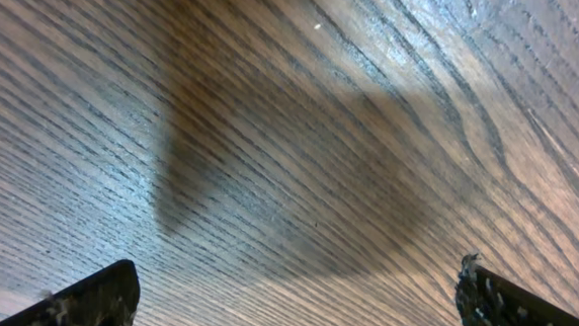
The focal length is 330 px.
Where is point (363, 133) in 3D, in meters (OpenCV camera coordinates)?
(0.021, -0.009, 0.094)

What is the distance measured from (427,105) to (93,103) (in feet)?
0.299

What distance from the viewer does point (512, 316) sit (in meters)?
0.069

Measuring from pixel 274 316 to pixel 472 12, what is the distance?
0.402ft

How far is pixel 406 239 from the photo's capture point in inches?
4.47

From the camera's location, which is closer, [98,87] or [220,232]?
[98,87]

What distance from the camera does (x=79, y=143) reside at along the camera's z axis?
9.4 centimetres

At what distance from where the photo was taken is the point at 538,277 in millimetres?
125

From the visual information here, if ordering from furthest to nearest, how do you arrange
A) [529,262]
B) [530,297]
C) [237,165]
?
[529,262] → [237,165] → [530,297]

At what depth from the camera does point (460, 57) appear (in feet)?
0.276

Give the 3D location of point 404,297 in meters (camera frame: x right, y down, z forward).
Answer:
(0.045, 0.053, 0.128)

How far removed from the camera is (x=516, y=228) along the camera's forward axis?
11.2cm

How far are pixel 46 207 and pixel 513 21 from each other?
143mm

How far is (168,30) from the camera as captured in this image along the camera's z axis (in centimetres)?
8.0

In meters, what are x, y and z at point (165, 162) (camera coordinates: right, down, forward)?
(-0.036, 0.000, 0.098)

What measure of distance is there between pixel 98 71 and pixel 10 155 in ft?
0.128

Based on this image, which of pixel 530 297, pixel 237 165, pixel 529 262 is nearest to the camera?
pixel 530 297

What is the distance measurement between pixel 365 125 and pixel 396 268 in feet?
0.196

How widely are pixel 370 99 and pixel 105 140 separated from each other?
0.246ft

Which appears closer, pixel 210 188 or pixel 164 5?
pixel 164 5

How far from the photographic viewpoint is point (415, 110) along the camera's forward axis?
0.299 feet

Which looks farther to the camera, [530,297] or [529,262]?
[529,262]

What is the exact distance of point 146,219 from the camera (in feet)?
0.352
